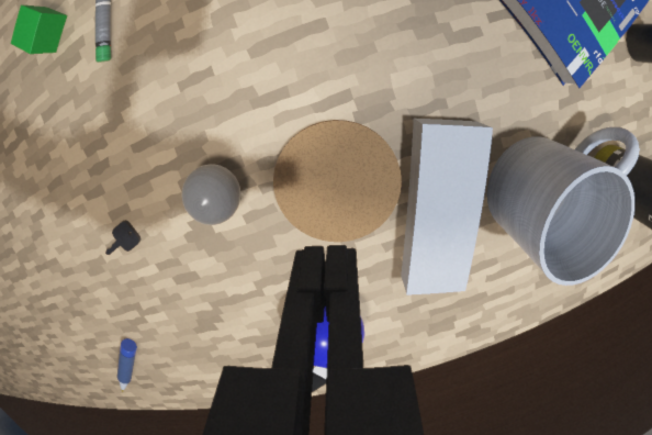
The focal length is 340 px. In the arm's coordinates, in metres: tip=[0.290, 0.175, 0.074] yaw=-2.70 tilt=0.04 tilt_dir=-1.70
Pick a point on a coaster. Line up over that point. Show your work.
Coaster: pixel (337, 180)
Going straight down, the gripper lands at: (330, 181)
Offset right in the image ≈ 0.005 m
Offset up in the image ≈ 0.001 m
Image right, in the arm's axes = (cos(yaw), sin(yaw)) = (cos(-2.70), sin(-2.70)) = (-0.904, -0.427)
Image up, in the arm's axes = (-sin(yaw), cos(yaw)) = (0.427, -0.904)
Move = offset right × image right + offset up × image up = 0.005 × (-0.904, -0.427) + 0.001 × (0.427, -0.904) = (-0.004, -0.003) m
New position = tip + move = (0.290, 0.175) + (-0.004, -0.003) = (0.286, 0.172) m
Length of the move = √((-0.004)² + (-0.003)²) = 0.005 m
Lined up already (within 0.02 m)? 0.005 < 0.02, so yes
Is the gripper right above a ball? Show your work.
Ball: pixel (211, 194)
Going straight down, the gripper lands at: (330, 181)
Offset right in the image ≈ -0.071 m
Offset up in the image ≈ 0.007 m (measured parallel to the ground, though from here the point appears below the landing spot)
Image right, in the arm's axes = (cos(yaw), sin(yaw)) = (cos(-2.70), sin(-2.70)) = (-0.904, -0.427)
Image up, in the arm's axes = (-sin(yaw), cos(yaw)) = (0.427, -0.904)
Move = offset right × image right + offset up × image up = -0.071 × (-0.904, -0.427) + 0.007 × (0.427, -0.904) = (0.067, 0.024) m
New position = tip + move = (0.290, 0.175) + (0.067, 0.024) = (0.357, 0.199) m
Length of the move = √(0.067² + 0.024²) = 0.071 m
Lined up (within 0.02 m)? 0.071 ≥ 0.02, so no
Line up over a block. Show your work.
Block: pixel (443, 203)
Going straight down, the gripper lands at: (330, 181)
Offset right in the image ≈ 0.073 m
Offset up in the image ≈ -0.011 m
Image right, in the arm's axes = (cos(yaw), sin(yaw)) = (cos(-2.70), sin(-2.70)) = (-0.904, -0.427)
Image up, in the arm's axes = (-sin(yaw), cos(yaw)) = (0.427, -0.904)
Move = offset right × image right + offset up × image up = 0.073 × (-0.904, -0.427) + (-0.011) × (0.427, -0.904) = (-0.071, -0.021) m
New position = tip + move = (0.290, 0.175) + (-0.071, -0.021) = (0.219, 0.154) m
Length of the move = √((-0.071)² + (-0.021)²) = 0.074 m
Lined up already (within 0.02 m)? 0.074 ≥ 0.02, so no
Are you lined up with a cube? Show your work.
Cube: pixel (37, 30)
Going straight down, the gripper lands at: (330, 181)
Offset right in the image ≈ -0.208 m
Offset up in the image ≈ 0.137 m
Image right, in the arm's axes = (cos(yaw), sin(yaw)) = (cos(-2.70), sin(-2.70)) = (-0.904, -0.427)
Image up, in the arm's axes = (-sin(yaw), cos(yaw)) = (0.427, -0.904)
Move = offset right × image right + offset up × image up = -0.208 × (-0.904, -0.427) + 0.137 × (0.427, -0.904) = (0.247, -0.035) m
New position = tip + move = (0.290, 0.175) + (0.247, -0.035) = (0.537, 0.140) m
Length of the move = √(0.247² + (-0.035)²) = 0.249 m
Lined up (within 0.02 m)? 0.249 ≥ 0.02, so no
